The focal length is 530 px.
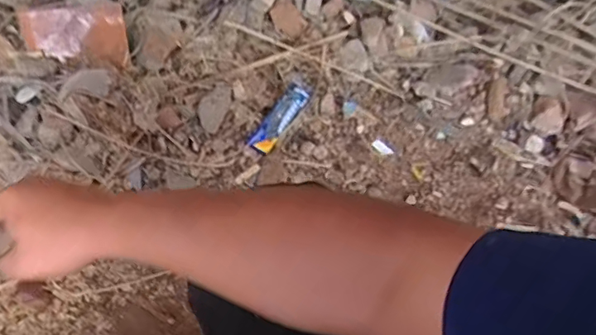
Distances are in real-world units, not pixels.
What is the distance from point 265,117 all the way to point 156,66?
245 millimetres

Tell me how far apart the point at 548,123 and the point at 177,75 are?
2.452 feet

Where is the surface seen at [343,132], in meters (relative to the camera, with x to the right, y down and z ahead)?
(0.083, -0.066, 1.097)

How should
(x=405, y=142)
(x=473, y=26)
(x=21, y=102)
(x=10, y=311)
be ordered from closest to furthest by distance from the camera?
(x=10, y=311) → (x=21, y=102) → (x=405, y=142) → (x=473, y=26)

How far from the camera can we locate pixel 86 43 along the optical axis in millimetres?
1046

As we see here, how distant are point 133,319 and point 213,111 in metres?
0.437

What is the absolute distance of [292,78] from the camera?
3.758 feet

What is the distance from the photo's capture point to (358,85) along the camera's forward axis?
3.891 feet

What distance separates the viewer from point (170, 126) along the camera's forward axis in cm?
102.4

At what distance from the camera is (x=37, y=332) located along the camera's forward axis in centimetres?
77.1

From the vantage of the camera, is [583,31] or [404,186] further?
[583,31]

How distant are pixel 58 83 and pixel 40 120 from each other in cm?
10.4

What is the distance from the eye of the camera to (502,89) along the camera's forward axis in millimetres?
1185

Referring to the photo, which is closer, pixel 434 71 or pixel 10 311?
pixel 10 311

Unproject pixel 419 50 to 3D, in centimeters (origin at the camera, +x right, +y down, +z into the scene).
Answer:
(25.3, -25.0, 124.2)

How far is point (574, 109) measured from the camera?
1169 mm

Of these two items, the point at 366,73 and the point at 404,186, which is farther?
the point at 366,73

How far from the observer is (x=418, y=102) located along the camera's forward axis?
116.3cm

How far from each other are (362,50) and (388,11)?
13.4 centimetres

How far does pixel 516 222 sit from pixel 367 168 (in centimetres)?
28.1

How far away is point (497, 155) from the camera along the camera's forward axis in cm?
111.9

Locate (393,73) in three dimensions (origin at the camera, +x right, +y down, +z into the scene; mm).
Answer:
(197, -199, 1217)

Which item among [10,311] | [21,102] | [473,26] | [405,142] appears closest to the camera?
[10,311]
